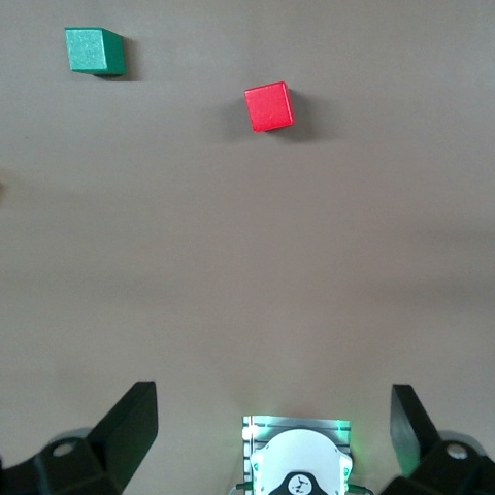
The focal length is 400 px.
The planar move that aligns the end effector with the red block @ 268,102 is 31 millimeters left and 201 millimeters up.
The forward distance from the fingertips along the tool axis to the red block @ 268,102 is 353 millimeters.
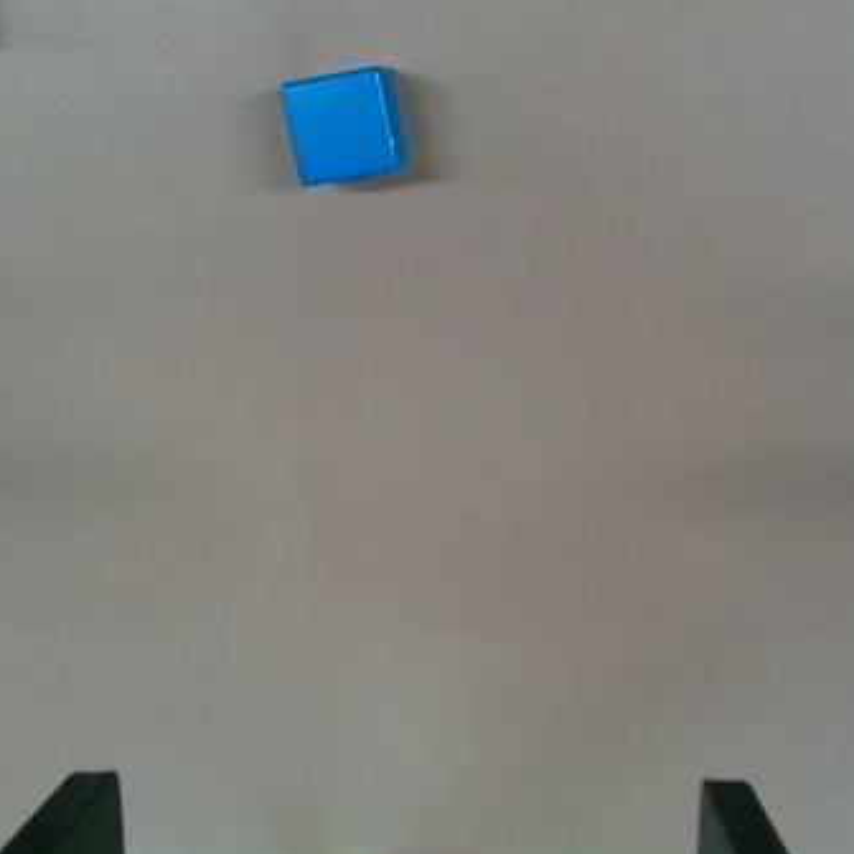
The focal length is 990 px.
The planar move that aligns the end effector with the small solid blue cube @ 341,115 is 56 millimeters left and 181 millimeters up.
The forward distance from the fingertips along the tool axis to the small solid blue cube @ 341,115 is 334 millimeters.
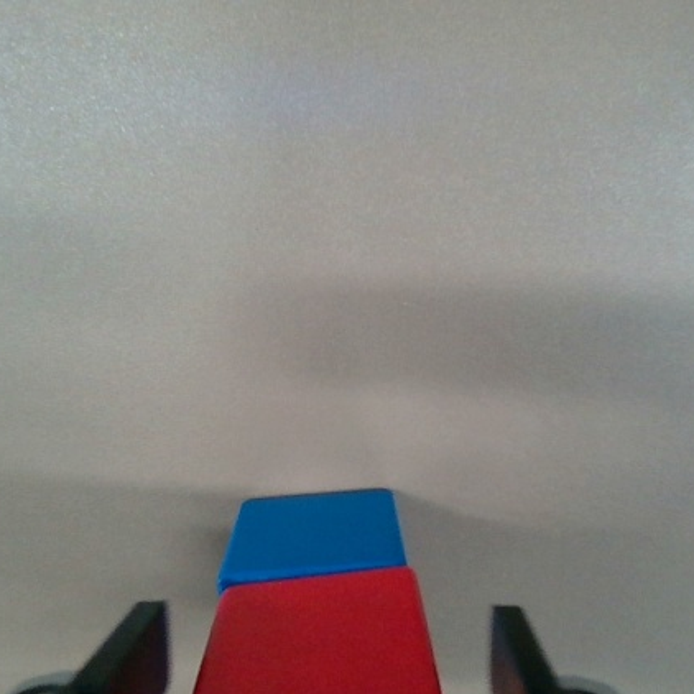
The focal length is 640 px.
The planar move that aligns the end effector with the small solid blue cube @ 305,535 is 9 millimeters left and 19 millimeters up.
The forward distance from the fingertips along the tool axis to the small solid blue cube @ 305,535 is 18 millimeters.
